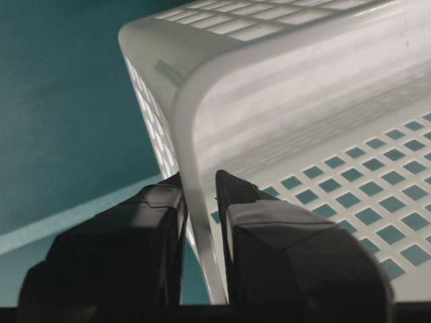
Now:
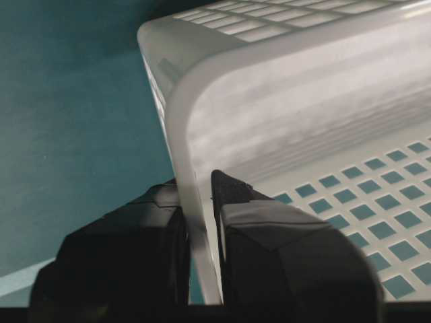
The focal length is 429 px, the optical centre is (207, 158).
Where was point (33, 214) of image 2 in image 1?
[42, 172]
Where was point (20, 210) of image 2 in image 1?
[32, 168]
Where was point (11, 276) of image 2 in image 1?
[24, 229]
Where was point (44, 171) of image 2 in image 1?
[52, 135]
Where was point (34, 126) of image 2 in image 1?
[44, 95]
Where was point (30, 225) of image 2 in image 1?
[40, 182]
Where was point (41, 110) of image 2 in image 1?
[50, 81]
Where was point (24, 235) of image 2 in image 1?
[35, 191]
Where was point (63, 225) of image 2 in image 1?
[68, 182]
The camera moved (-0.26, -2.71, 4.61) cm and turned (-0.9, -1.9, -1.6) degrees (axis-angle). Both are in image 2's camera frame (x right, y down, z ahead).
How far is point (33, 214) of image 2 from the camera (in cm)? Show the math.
Match in image 1: (42, 172)
Lens distortion: small
With the camera's turn undone = (42, 172) rotated by (0.9, 1.9, 1.6) degrees = (58, 161)
Parallax in y = 161 - 214 = -53 px
Pixels from centre = 161 - 158 = 3 px
Depth = (focal length * move down - pixels from centre * move ahead) / parallax = (429 * (-2.71) - 3 * 4.61) / (-53) = (-1162.59 - 13.83) / (-53) = -1176.42 / (-53) = 22.2 cm
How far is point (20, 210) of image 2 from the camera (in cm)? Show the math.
Match in image 1: (32, 168)
Lens distortion: small
With the camera's turn undone = (32, 168) rotated by (0.9, 1.9, 1.6) degrees = (48, 157)
Parallax in y = 157 - 210 = -53 px
Pixels from centre = 157 - 158 = -1 px
Depth = (focal length * move down - pixels from centre * move ahead) / parallax = (429 * (-2.71) - (-1) * 4.61) / (-53) = (-1162.59 - (-4.61)) / (-53) = -1157.98 / (-53) = 21.8 cm
